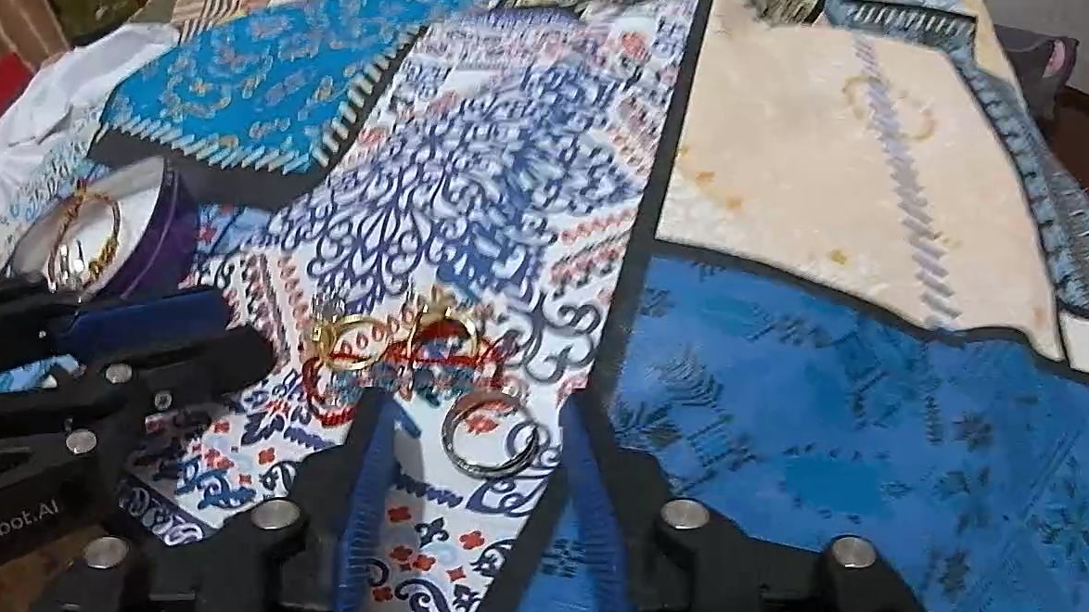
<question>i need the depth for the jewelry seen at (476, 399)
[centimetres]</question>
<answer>13.5 centimetres</answer>
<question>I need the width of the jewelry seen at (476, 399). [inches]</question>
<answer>0.9 inches</answer>
